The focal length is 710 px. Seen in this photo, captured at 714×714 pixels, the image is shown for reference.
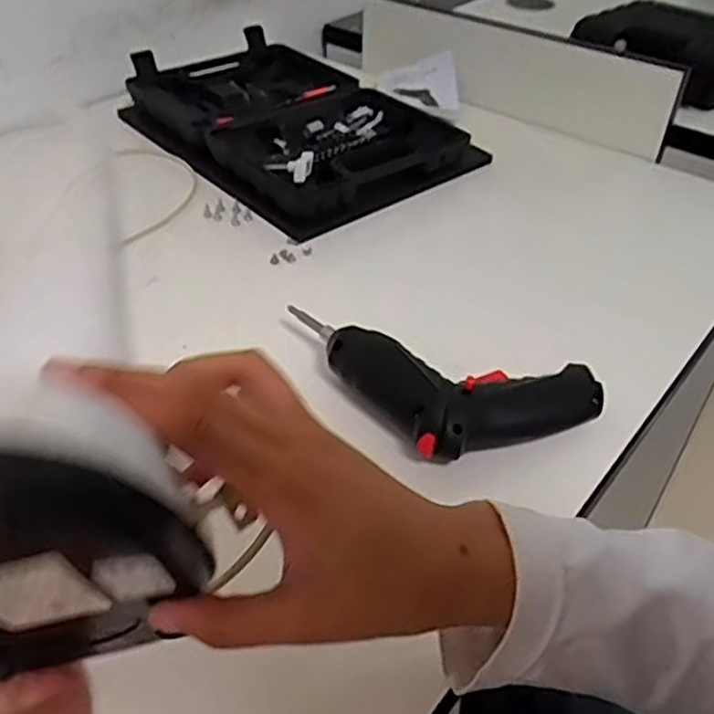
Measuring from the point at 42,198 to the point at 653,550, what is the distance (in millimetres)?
628

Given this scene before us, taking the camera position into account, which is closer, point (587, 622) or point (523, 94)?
point (587, 622)

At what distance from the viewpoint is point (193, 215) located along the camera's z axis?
0.635m

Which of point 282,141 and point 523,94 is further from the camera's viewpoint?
point 523,94

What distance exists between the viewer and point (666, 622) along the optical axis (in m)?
0.271

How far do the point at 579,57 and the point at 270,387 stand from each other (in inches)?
24.93

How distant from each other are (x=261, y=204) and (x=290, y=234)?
2.24 inches

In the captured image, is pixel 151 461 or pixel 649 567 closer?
pixel 151 461

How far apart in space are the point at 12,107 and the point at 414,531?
2.350ft

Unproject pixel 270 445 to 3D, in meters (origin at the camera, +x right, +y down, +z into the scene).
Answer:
(-0.029, 0.030, 0.240)

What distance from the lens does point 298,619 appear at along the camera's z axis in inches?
9.61

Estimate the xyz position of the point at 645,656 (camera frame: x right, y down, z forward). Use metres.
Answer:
(0.113, 0.117, 0.277)

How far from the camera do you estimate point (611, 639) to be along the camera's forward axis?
26.8 cm

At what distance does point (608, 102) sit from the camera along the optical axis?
0.774m

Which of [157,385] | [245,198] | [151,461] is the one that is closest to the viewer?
[151,461]

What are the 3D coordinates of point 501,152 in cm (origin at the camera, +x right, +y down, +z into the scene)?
(16.5, -23.3, 80.5)

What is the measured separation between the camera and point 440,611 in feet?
0.843

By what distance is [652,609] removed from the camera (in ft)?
0.883

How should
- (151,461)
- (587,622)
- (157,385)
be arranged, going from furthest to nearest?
(587,622), (157,385), (151,461)

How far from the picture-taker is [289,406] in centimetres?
26.8

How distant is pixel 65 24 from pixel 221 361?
0.686 meters

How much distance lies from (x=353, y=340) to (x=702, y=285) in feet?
1.681

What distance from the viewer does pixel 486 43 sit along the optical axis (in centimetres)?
80.4
